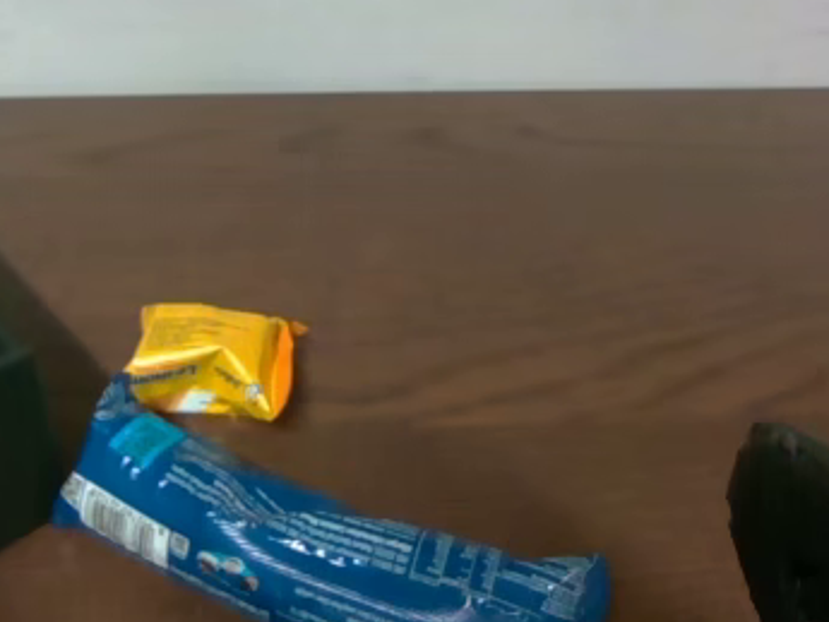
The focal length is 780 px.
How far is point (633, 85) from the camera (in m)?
0.624
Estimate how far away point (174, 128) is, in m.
0.554
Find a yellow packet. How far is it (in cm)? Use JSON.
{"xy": [207, 368], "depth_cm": 30.8}
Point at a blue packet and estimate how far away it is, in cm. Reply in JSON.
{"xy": [320, 570], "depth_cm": 22.2}
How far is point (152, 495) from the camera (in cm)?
24.2
